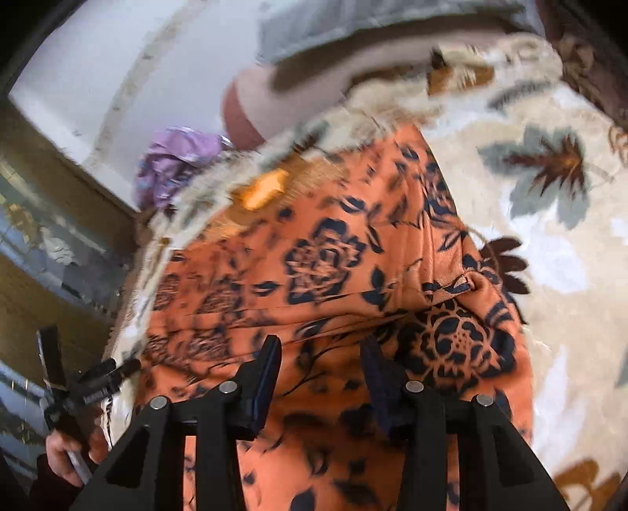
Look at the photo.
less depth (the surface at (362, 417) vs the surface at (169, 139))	the surface at (362, 417)
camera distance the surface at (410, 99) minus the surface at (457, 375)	16.8 centimeters
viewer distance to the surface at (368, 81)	32.2 centimeters
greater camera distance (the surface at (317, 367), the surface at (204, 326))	the surface at (204, 326)
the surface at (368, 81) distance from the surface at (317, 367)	45.7 centimeters
